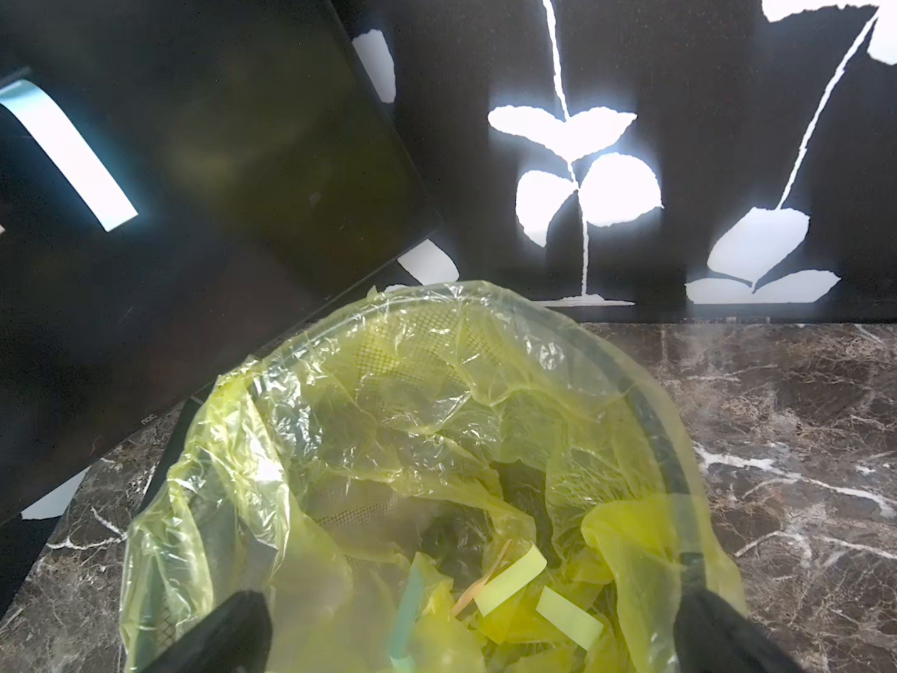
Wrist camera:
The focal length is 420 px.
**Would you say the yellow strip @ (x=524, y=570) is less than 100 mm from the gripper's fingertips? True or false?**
false

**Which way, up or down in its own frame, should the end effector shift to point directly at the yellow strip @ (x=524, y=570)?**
down

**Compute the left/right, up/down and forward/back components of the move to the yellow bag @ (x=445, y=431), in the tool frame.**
left by 18 mm, down by 93 mm, forward by 203 mm

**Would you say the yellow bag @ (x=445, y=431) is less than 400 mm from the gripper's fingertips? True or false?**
true

